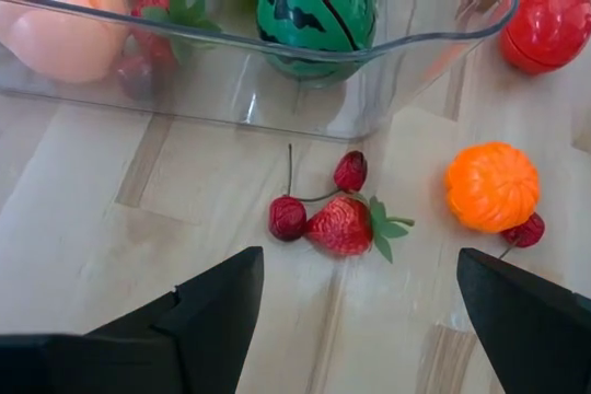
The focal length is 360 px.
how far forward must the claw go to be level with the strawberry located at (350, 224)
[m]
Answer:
Around 0.063 metres to go.
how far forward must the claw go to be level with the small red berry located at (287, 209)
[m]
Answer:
Around 0.075 metres to go.
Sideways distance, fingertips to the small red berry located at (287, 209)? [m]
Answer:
Roughly 0.033 metres left.
